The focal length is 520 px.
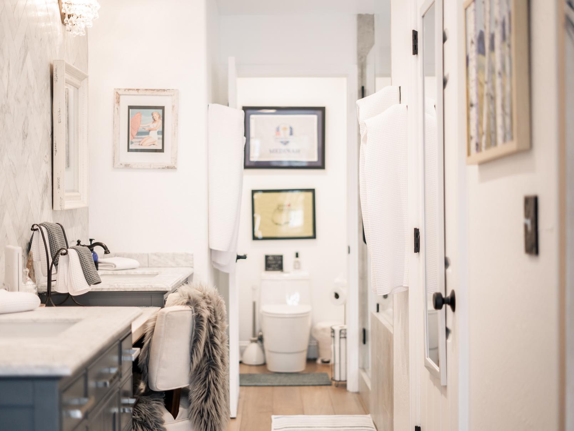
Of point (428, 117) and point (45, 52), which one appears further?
point (45, 52)

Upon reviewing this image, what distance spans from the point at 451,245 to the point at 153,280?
1.39m

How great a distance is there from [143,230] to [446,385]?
1.88 meters

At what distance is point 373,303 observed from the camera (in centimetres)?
344

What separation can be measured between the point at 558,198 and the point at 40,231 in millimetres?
1946

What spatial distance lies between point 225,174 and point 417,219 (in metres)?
1.33

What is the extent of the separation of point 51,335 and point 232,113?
1.84 m

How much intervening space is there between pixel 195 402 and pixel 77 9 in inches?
74.8

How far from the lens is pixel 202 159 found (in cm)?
297

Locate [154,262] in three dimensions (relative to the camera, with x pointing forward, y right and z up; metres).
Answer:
(2.94, -0.75, -0.26)

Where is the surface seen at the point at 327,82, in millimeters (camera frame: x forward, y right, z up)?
(4671, 365, 1187)

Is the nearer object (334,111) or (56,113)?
(56,113)

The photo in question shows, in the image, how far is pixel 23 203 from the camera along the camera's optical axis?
2149 millimetres

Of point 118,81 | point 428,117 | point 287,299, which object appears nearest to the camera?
point 428,117

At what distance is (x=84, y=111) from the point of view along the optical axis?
273 centimetres

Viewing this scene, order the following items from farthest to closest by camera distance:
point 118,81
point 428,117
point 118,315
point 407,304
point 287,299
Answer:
1. point 287,299
2. point 118,81
3. point 407,304
4. point 428,117
5. point 118,315

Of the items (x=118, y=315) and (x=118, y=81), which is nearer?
(x=118, y=315)

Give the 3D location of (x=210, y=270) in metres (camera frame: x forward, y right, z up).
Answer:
(3.11, -0.46, -0.33)

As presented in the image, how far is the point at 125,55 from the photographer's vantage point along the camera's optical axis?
294cm

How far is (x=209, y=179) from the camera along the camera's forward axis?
306cm

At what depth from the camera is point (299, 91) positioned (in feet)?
15.4

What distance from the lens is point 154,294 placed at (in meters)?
2.29

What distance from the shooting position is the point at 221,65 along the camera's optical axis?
143 inches
